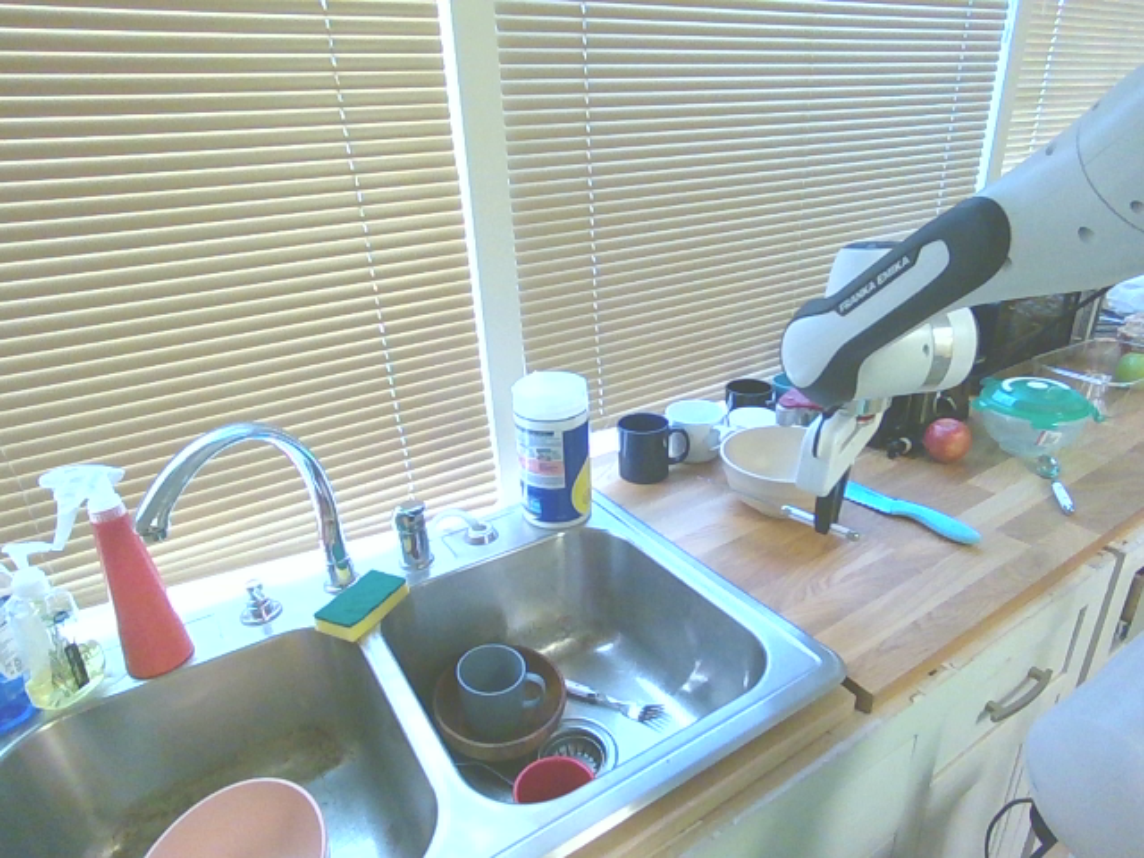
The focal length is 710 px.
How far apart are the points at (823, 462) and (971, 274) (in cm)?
29.3
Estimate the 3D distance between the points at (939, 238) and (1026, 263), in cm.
5.9
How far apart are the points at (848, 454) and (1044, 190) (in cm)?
39.0
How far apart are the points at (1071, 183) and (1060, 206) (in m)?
0.01
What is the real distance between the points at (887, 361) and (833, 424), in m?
0.14
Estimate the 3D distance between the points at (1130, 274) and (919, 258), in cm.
12.6
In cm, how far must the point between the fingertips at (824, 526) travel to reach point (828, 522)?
2.1
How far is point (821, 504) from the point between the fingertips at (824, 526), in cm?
4.3
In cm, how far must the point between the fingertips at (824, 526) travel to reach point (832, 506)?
4.6
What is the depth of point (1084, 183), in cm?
42.9
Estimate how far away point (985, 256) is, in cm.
47.6
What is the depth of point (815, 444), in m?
0.73
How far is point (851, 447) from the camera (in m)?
0.80
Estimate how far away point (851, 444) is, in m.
0.80
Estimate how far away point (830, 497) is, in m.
0.84
